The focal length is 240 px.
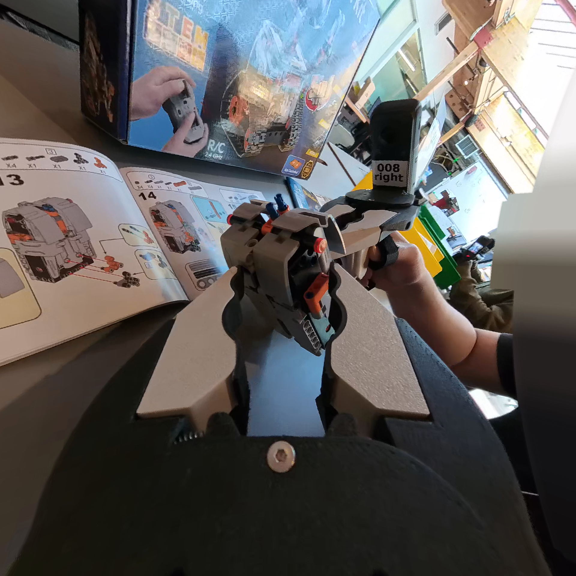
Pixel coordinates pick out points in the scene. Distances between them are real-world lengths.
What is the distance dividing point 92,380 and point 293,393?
0.474 feet

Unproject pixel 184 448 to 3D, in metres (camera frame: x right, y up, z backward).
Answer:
(-0.022, -0.034, -0.052)

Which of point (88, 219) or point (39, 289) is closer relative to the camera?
point (39, 289)

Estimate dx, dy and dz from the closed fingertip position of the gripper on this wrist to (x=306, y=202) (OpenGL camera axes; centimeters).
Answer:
(3.4, 14.0, -28.4)

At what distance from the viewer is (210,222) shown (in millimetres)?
232

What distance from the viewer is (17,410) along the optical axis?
4.09 inches

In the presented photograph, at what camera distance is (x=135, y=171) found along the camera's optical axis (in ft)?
0.66

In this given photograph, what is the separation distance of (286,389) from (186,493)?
0.17 metres

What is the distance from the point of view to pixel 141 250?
0.16 meters

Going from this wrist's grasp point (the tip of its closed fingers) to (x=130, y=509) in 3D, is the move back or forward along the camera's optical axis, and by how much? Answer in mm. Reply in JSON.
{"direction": "back", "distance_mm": 109}

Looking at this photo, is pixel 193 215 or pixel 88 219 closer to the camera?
pixel 88 219

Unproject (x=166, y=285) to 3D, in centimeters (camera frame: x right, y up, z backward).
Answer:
(-8.2, 0.2, -16.3)

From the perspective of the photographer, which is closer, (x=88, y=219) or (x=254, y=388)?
(x=88, y=219)

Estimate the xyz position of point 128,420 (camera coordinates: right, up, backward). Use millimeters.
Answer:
(-40, -33, -60)

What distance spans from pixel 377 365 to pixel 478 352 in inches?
17.08

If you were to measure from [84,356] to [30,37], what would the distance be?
273 millimetres

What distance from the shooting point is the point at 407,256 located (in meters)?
0.25

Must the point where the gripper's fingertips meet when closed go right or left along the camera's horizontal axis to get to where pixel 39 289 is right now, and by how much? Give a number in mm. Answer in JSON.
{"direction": "left", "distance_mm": 124}

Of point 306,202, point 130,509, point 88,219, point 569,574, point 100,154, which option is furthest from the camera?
point 306,202

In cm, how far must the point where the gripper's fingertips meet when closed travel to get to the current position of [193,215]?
12.0

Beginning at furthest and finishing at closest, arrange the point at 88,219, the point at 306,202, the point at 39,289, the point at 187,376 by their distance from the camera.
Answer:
1. the point at 306,202
2. the point at 88,219
3. the point at 39,289
4. the point at 187,376

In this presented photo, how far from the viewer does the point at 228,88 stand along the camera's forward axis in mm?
219

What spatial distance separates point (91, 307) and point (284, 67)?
287 millimetres

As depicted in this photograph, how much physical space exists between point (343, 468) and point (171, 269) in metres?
0.17

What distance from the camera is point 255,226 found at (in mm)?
151

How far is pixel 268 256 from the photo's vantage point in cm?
12.6

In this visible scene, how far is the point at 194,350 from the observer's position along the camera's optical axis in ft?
0.26
